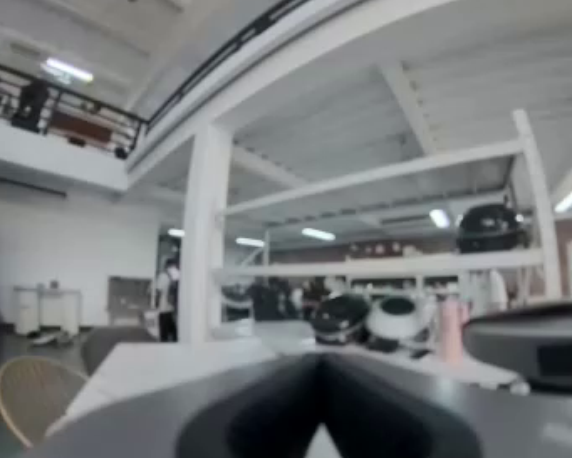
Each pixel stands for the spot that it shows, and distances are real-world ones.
distance from the spot at pixel (84, 262) to the spot at pixel (415, 150) is roughly 5.38 meters
Relative to the camera, the spot at pixel (130, 163) sits at a depth of 3.39 meters.
The spot at pixel (171, 155) sits 2.64 meters from the camera.
The spot at pixel (215, 203) lies at a distance from the spot at pixel (270, 311) of about 0.97 meters.
The spot at pixel (270, 311) is at a depth of 2.00 meters.
Looking through the camera, the spot at pixel (215, 203) is about 1.97 meters away.
Depth-wise, of the spot at pixel (415, 150) and the spot at pixel (408, 36), the nearer is the spot at pixel (408, 36).
Measured point to point, the spot at pixel (408, 36) and the spot at pixel (171, 155) are 2.47 meters apart.
